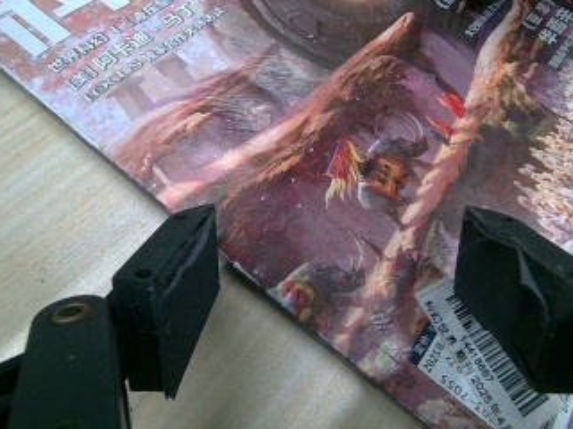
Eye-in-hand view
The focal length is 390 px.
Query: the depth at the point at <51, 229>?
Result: 0.109 m
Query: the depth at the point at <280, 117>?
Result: 0.124 m
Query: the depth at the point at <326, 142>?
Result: 0.121 m
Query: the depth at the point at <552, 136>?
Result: 0.129 m
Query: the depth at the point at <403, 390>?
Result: 0.093 m
